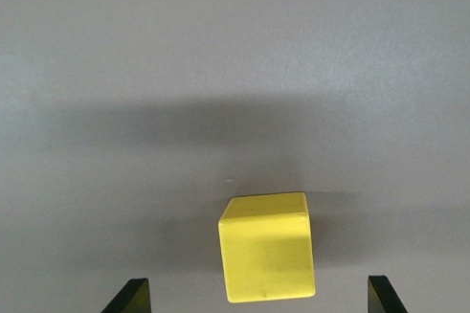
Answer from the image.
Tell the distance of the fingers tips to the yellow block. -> approximately 1.8 in
